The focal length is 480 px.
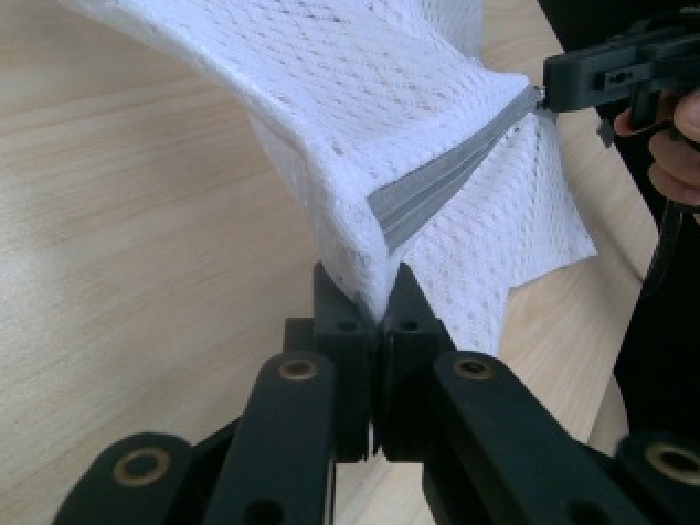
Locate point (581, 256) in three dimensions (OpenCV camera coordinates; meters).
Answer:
(0.150, -0.004, 0.324)

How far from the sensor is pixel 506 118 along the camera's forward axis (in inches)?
8.82

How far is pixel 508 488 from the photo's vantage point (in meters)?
0.051

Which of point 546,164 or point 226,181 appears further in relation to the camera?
point 546,164

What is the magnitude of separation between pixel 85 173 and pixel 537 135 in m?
0.217

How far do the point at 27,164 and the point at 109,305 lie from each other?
1.54 inches

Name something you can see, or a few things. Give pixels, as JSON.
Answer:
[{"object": "zipper", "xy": [440, 173]}, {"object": "mesh", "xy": [372, 287]}]

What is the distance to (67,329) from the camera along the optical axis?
10.5cm

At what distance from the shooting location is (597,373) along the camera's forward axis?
0.293m

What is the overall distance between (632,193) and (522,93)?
29.6 centimetres

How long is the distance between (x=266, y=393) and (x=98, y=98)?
0.346ft

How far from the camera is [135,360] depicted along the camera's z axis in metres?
0.113

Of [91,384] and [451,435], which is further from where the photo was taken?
[91,384]

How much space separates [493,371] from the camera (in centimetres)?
7.2

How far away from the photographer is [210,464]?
0.204 ft

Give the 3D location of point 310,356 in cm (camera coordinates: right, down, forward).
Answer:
(-0.6, 1.5, 7.5)

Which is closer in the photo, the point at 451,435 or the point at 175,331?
the point at 451,435

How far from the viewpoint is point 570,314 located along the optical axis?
0.291 metres
